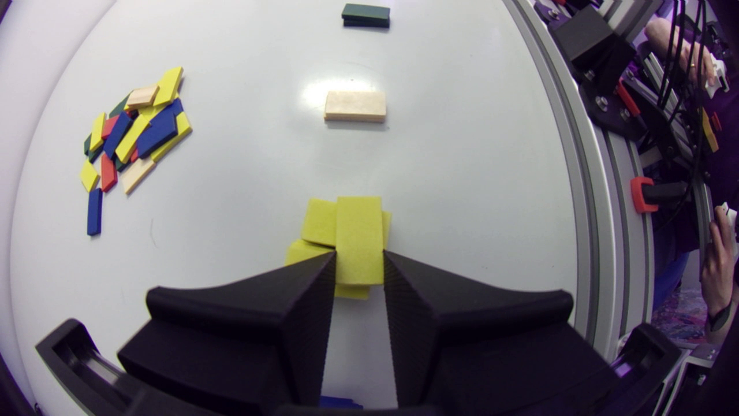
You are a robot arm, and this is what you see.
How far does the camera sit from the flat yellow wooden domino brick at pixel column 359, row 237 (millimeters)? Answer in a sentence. The range from the camera to the flat yellow wooden domino brick at pixel column 359, row 237 is 135 mm.
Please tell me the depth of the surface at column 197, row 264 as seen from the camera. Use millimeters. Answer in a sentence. The surface at column 197, row 264 has a depth from the camera of 140 mm.
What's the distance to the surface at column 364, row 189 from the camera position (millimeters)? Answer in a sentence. Relative to the camera, the surface at column 364, row 189 sits at a depth of 156 mm.
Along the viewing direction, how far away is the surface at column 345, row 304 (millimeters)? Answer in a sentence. The depth of the surface at column 345, row 304 is 136 mm.
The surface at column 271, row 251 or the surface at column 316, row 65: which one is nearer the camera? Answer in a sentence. Between the surface at column 271, row 251 and the surface at column 316, row 65, the one that comes first in depth is the surface at column 271, row 251.
